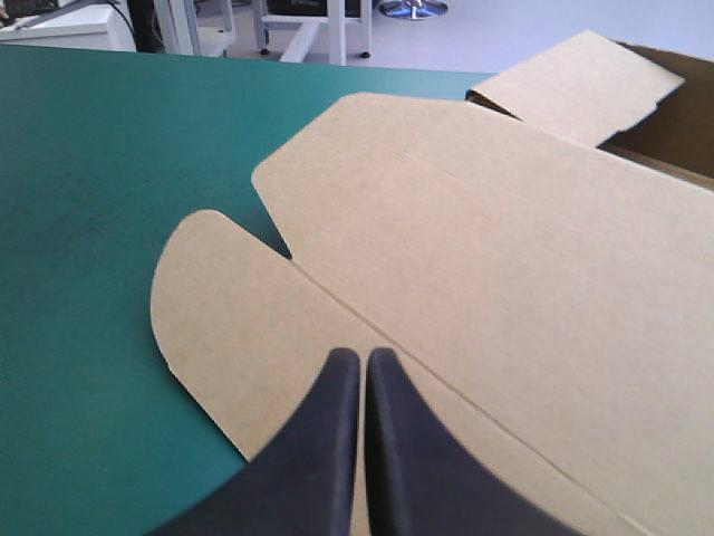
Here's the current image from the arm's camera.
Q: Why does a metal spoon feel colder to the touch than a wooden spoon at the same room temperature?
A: Metal conducts heat away from the hand more quickly than wood does.
Q: At what distance from the camera does the point at column 502, row 36 appear? Reply in plain English.
A: I'd say 262.4 centimeters.
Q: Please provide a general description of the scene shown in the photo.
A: An opened brown cardboard box with its flaps spread out rests on a green surface. Two dark gripper fingers extend into view from the bottom edge. White furniture legs and a round, shiny metal base are visible on the pale floor in the background.
Q: In this picture, how far from the camera is the point at column 619, row 432? Reply in plain English.
A: Around 25.2 centimeters.
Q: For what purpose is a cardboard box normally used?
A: Storing or shipping items
Q: If I'm looking through this camera, how far away is the wide lid at column 502, row 268? Reply in plain English.
A: Its depth is about 31.8 centimeters.
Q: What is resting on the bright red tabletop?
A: The tabletop is green, not red; cardboard rests on it.
Q: What distance is the point at column 308, row 350 from the camera at? Reply in plain English.
A: Roughly 31.6 centimeters.
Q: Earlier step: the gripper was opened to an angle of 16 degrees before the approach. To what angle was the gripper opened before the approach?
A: 16 degrees
